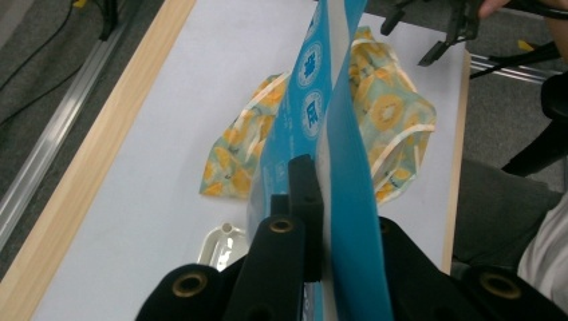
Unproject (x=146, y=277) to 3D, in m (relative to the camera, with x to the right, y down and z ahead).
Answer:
(-0.182, 0.157, 0.385)

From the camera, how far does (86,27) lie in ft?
4.193

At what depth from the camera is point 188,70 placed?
0.489 m

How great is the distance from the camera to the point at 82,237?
0.398 metres

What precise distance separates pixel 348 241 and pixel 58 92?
58.07 inches

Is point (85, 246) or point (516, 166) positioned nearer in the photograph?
point (85, 246)

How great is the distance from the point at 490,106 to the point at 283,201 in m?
1.476

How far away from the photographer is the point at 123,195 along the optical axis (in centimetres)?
41.8

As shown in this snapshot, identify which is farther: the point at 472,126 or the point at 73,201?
the point at 472,126

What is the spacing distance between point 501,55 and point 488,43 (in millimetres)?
80

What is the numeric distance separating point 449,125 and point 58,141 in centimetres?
128.5

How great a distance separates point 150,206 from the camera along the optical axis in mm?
415

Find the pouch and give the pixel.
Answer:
(342, 166)

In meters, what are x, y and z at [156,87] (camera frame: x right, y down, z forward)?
(-0.210, -0.120, 0.476)

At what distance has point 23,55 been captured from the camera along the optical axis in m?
1.218

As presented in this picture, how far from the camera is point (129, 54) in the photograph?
1233 millimetres

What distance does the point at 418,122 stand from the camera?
0.361 metres

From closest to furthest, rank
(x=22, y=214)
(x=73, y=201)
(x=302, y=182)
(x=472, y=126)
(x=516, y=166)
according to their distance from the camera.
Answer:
(x=302, y=182) < (x=73, y=201) < (x=516, y=166) < (x=22, y=214) < (x=472, y=126)
